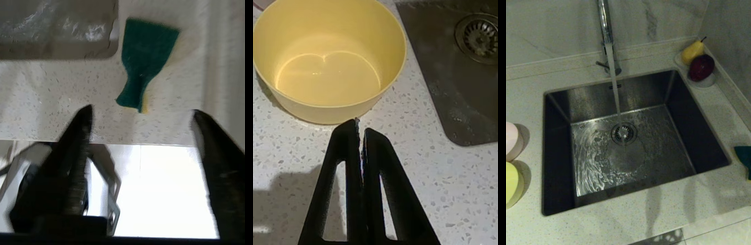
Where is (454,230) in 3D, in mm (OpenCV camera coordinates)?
(55, 76, 257)

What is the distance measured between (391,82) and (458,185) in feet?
0.30

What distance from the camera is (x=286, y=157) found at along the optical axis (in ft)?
0.87

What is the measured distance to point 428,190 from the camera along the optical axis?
270 millimetres

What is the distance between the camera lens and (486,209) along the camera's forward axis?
270 millimetres

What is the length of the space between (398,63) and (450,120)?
2.97 inches

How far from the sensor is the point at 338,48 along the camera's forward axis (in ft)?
1.05

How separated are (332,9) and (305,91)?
75mm

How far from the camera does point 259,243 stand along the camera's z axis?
0.23 m

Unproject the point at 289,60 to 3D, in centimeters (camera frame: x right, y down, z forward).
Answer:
(-7.5, -5.4, 30.6)

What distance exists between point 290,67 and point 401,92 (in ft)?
0.32

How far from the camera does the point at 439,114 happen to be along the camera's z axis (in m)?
0.32

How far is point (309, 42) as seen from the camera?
0.32 metres

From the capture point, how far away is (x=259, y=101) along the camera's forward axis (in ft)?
0.93

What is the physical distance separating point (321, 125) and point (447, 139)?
0.10m

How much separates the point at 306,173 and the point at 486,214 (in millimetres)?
135

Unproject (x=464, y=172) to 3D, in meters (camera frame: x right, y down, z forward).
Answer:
(0.067, 0.039, 0.283)

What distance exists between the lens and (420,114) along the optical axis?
306 mm
